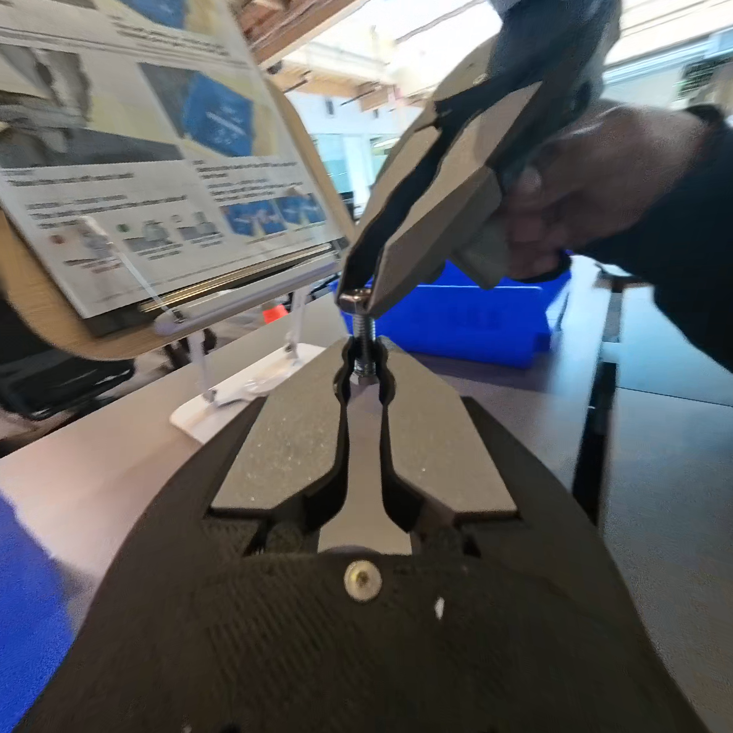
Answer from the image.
Roughly how far is pixel (154, 138) from pixel (589, 430) in the actual scene, in cm?
About 46.2 cm.
Distance from camera to pixel (288, 444): does it exceed 5 cm?
yes
How far does pixel (714, 393) lie from the point of view of this shot, in cm?
That's 27.8 cm.
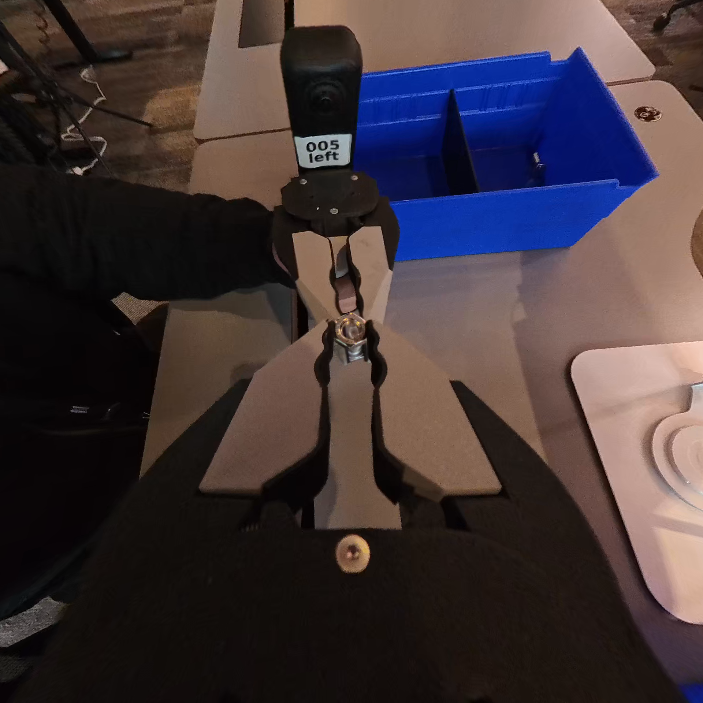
Roughly how far is pixel (154, 85) from pixel (610, 406) in the actual scene, in cm?
About 290.5 cm.
Distance from camera to pixel (29, 50): does it exceed 500 cm?
no
How far does pixel (587, 155) lie from the point of view of this shot, in cm?
That's 33.5 cm.
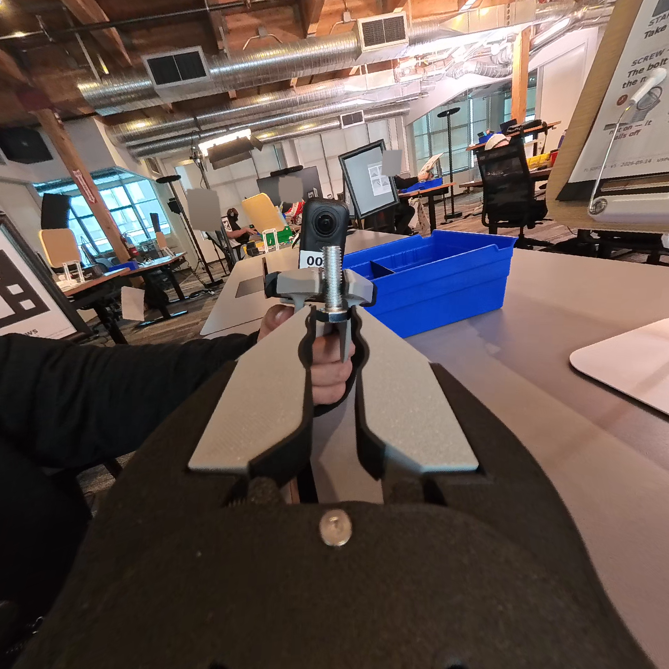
Roughly how far is pixel (658, 17) from pixel (36, 607) in the actual scene, in cm?
About 66.4 cm.
Distance from camera to pixel (32, 99): does it exceed 270 cm?
yes
How far does pixel (658, 17) lie from the point of view of this shot, in cm?
That's 20.2 cm.
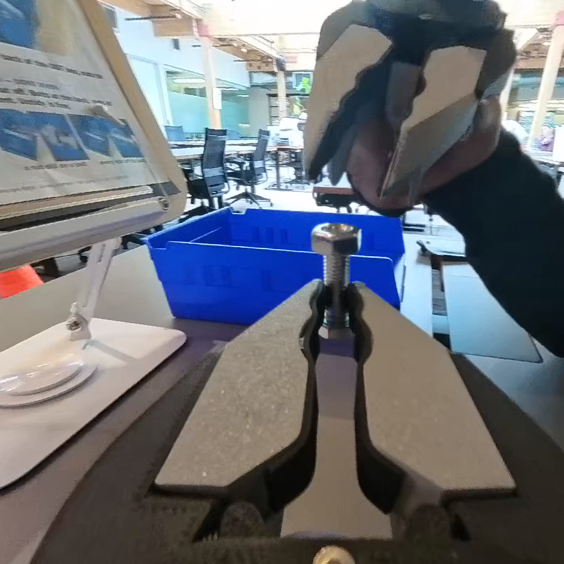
Roughly how far is pixel (407, 480) from pixel (513, 430) in the actual scene, in cm?
About 2.6 cm.
Distance from camera to pixel (198, 424): does it exceed 5 cm?
yes
How far does pixel (357, 260) lie from the point of view of this shot, in cm?
That's 36.3 cm.
